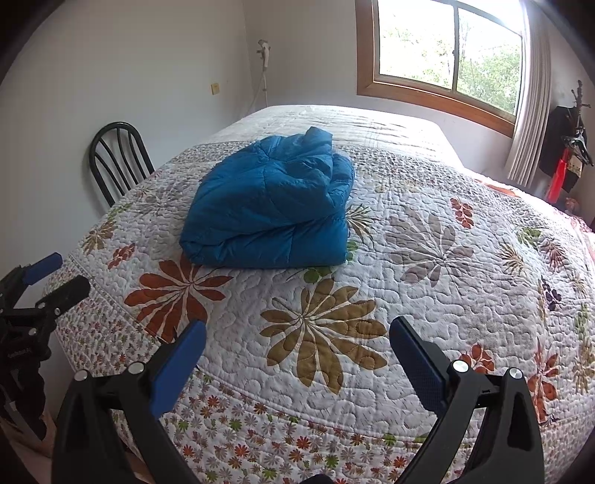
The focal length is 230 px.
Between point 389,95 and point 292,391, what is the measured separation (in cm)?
205.7

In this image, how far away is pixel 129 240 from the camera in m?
0.40

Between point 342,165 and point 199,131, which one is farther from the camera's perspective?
point 199,131

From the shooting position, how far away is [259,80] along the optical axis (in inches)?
63.72

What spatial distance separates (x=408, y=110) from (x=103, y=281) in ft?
6.96

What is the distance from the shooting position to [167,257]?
13.92 inches

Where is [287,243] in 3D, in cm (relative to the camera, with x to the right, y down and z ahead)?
(-1.3, -1.4, 29.6)

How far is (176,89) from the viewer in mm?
1051

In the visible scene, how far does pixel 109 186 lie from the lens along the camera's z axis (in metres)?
0.85

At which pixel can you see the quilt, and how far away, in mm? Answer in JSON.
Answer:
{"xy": [465, 283], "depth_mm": 269}

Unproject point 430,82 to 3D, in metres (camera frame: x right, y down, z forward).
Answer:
(1.132, -1.460, 1.278)

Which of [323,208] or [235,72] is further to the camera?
[235,72]

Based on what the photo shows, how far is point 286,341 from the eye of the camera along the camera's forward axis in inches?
9.59

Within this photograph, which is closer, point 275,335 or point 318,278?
point 275,335

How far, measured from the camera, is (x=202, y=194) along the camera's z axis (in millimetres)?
304

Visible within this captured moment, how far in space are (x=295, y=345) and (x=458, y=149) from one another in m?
2.13

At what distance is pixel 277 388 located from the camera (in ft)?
0.68

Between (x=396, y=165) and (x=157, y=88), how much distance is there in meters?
1.41
